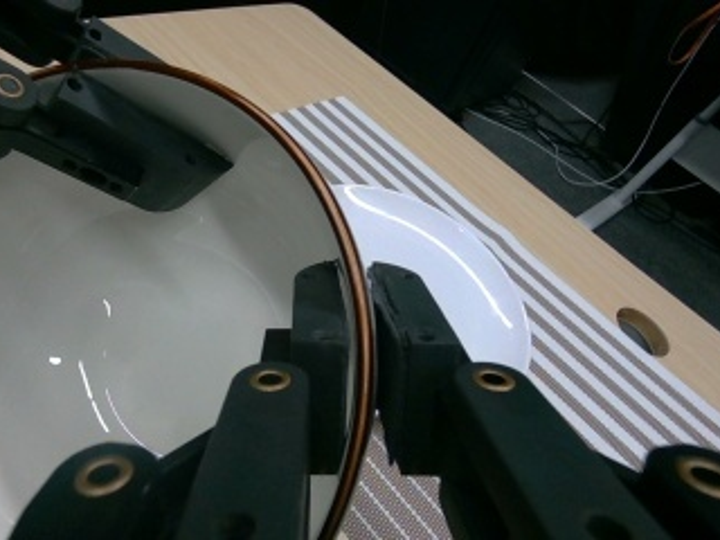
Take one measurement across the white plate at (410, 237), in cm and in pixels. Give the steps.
Physical size ≈ 18.0 cm
Opposite edges: (349, 187), (530, 346)
Size in pixels = √((530 − 349)² + (346 − 187)²) = 241 px
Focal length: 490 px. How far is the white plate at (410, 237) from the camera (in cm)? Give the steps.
Depth = focal length × physical size / size in pixels = 490 × 18.0 / 241 = 36.6 cm
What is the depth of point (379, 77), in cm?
57.6
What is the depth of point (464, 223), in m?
0.439
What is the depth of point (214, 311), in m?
0.143
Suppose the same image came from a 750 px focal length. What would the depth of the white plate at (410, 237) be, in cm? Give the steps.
Depth = focal length × physical size / size in pixels = 750 × 18.0 / 241 = 56.0 cm
